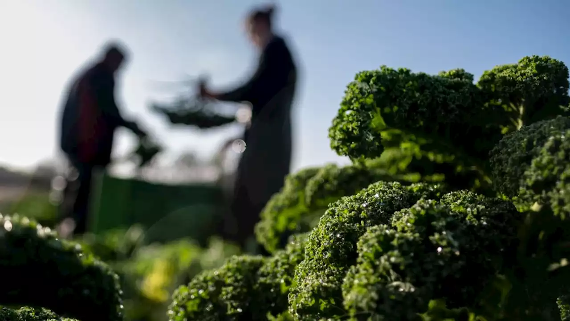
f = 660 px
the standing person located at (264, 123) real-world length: 4.9 feet
